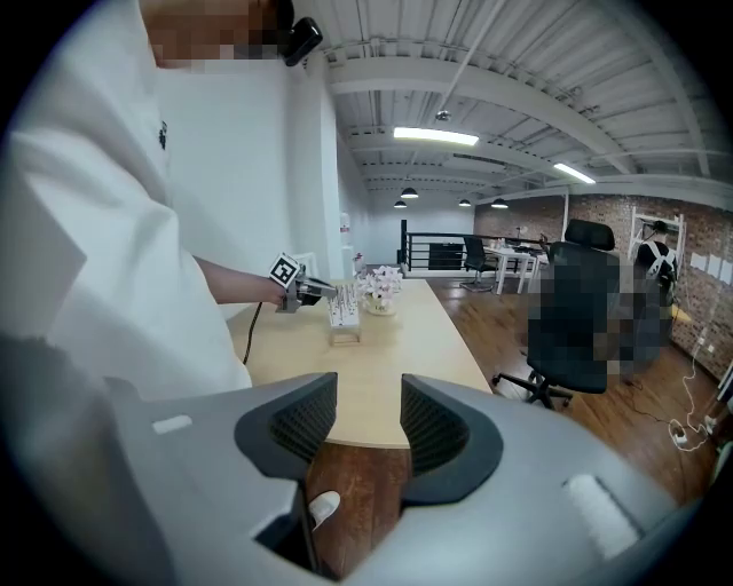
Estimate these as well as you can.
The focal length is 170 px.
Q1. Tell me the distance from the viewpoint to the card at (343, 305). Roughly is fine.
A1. 0.5 m

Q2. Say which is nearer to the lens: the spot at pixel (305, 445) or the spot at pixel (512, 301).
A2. The spot at pixel (305, 445)

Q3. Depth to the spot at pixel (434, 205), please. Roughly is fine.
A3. 5.0 m

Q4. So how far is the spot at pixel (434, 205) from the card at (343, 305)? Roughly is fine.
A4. 5.7 m

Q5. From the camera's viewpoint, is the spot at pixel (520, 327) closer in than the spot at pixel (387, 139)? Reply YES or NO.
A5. YES

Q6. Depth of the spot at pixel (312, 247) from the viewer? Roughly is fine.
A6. 1.4 m

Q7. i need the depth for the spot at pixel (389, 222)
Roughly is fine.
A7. 5.3 m

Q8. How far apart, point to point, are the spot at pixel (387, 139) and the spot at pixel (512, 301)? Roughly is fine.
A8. 3.7 m

